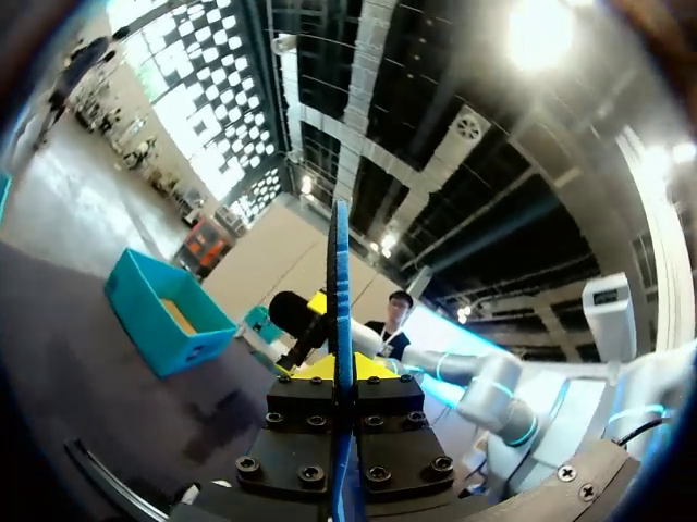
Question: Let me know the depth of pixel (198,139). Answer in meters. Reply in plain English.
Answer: The depth of pixel (198,139) is 4.60 m.

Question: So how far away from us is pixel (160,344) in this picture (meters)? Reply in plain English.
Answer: By my estimate, pixel (160,344) is 0.35 m from the camera.

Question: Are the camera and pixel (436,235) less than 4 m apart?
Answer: No

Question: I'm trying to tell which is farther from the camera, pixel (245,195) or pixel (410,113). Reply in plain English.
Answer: Between pixel (410,113) and pixel (245,195), the one that lies farther from the camera is pixel (245,195).

